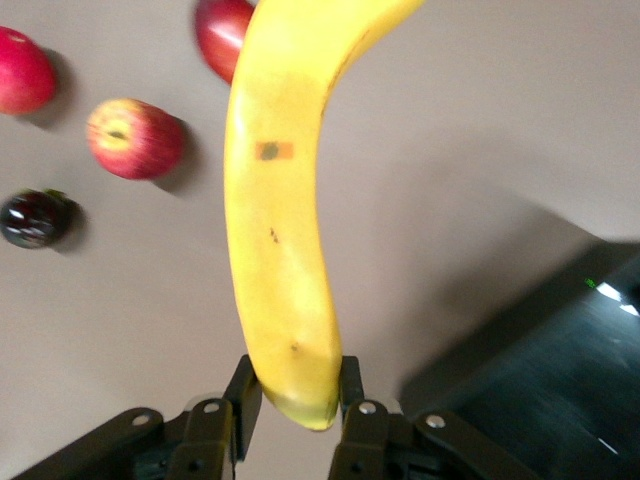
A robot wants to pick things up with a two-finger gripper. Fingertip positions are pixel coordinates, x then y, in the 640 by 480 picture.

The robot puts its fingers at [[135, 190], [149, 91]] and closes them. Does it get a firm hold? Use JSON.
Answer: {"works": true}

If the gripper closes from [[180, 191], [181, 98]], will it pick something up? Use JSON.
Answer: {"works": false, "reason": "slips"}

